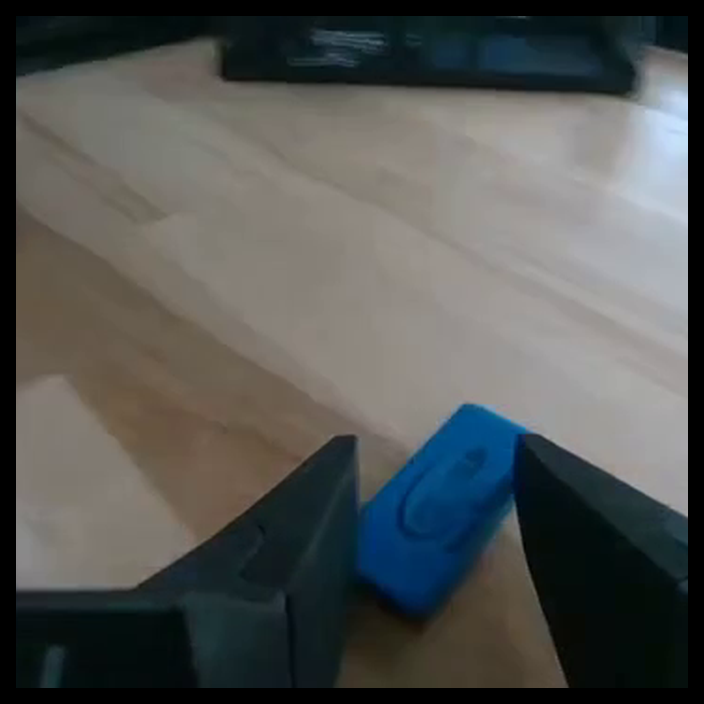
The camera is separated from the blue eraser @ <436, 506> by 10.4 centimeters.
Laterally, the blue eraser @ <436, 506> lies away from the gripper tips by 0.2 centimeters to the left.
